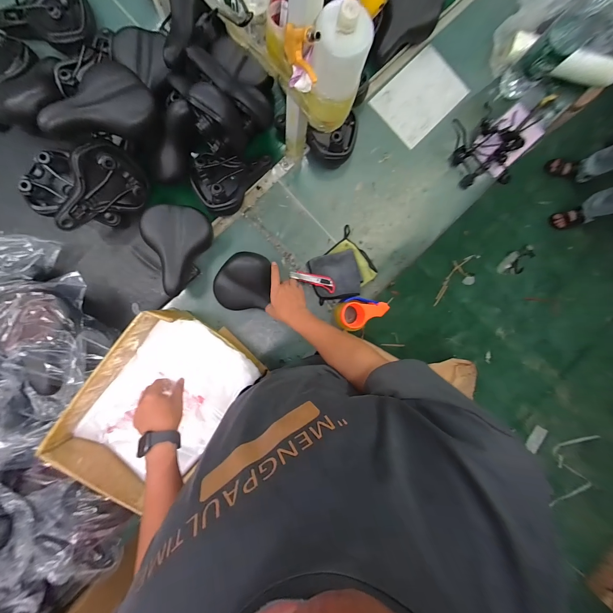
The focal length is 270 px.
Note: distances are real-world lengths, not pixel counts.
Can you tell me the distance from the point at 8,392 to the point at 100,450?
248mm

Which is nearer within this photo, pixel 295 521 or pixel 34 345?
pixel 295 521

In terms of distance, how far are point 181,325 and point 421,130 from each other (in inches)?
38.56

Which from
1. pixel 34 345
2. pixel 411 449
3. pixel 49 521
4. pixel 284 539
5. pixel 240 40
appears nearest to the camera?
pixel 284 539

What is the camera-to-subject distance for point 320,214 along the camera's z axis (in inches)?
36.53

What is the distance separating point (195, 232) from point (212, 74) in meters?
0.398

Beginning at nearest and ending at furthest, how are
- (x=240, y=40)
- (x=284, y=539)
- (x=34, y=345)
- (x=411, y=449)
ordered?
1. (x=284, y=539)
2. (x=411, y=449)
3. (x=240, y=40)
4. (x=34, y=345)

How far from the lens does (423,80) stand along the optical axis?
0.902 m

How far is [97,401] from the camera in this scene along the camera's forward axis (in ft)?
2.300

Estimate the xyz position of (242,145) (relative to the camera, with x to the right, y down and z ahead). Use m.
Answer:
(-0.181, -0.457, 0.763)

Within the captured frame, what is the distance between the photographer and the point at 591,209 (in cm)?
185.1

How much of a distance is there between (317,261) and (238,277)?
25.5 centimetres

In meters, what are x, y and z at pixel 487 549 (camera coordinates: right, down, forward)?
(0.118, 0.158, 0.175)

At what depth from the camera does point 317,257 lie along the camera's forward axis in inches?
33.44

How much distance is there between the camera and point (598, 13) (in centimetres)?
71.5

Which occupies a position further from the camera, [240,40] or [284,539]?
[240,40]

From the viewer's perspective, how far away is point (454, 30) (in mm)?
930

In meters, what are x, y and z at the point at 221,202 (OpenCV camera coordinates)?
(-0.253, -0.309, 0.800)

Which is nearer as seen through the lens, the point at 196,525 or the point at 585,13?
the point at 196,525

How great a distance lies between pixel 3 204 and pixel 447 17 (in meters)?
1.541

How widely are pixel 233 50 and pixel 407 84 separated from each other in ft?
1.839

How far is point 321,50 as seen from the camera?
0.467m

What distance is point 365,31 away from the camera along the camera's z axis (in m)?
0.437
